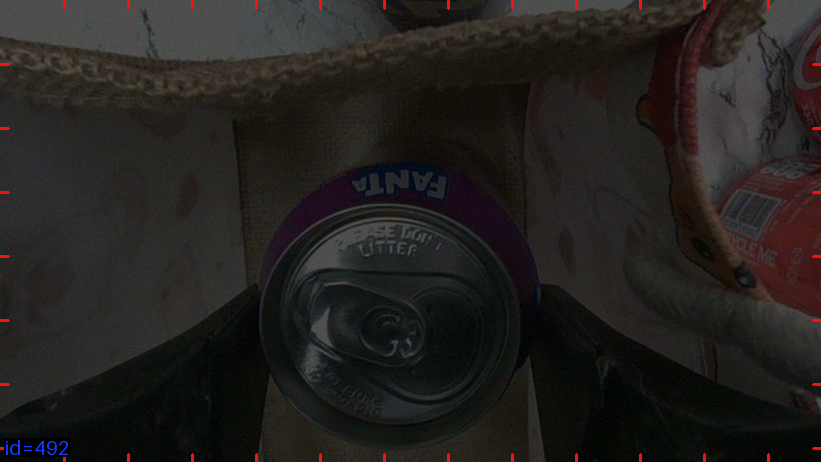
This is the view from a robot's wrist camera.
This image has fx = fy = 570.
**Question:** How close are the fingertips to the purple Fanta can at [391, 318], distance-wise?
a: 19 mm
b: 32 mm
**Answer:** b

